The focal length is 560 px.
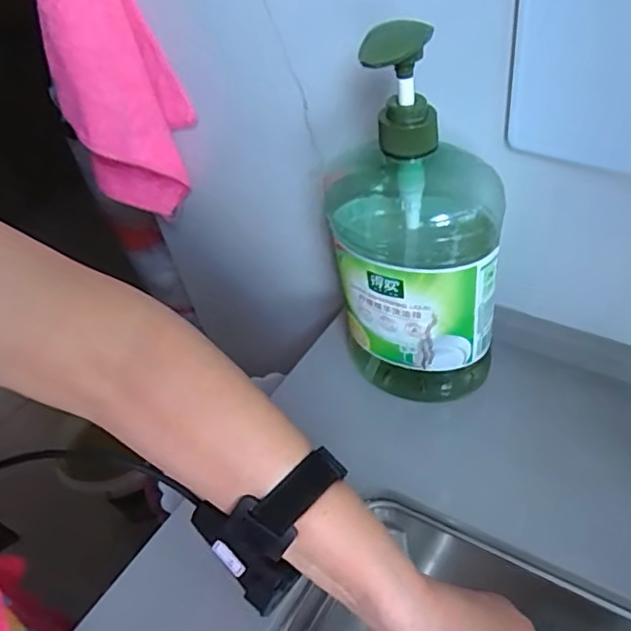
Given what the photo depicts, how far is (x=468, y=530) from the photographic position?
38.6cm

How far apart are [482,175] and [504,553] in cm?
25.7

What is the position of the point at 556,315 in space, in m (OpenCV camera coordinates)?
(0.206, 0.000, 0.452)

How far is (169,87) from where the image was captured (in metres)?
0.539

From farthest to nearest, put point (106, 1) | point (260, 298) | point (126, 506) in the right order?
point (126, 506) → point (260, 298) → point (106, 1)

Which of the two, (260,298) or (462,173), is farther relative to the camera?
(260,298)

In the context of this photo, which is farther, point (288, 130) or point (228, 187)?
point (228, 187)

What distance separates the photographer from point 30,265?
30.0cm

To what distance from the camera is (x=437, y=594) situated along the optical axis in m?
0.294

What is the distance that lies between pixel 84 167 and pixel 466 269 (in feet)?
1.675

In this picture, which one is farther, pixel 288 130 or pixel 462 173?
pixel 288 130

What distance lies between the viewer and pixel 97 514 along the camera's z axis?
1.478 m

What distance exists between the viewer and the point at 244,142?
0.572 meters

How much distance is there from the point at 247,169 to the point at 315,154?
0.123 metres

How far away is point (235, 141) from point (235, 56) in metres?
0.087

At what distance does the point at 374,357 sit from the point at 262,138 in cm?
24.1

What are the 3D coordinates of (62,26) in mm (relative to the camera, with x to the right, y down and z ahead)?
(-194, -227, 483)

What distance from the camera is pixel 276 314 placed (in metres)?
0.679

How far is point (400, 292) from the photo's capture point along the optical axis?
37.6 centimetres

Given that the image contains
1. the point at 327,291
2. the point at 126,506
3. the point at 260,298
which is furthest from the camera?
the point at 126,506

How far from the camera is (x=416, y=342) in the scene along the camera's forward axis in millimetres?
405

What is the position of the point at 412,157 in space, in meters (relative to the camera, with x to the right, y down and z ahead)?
(0.059, -0.095, 0.333)

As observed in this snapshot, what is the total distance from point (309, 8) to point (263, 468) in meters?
0.324
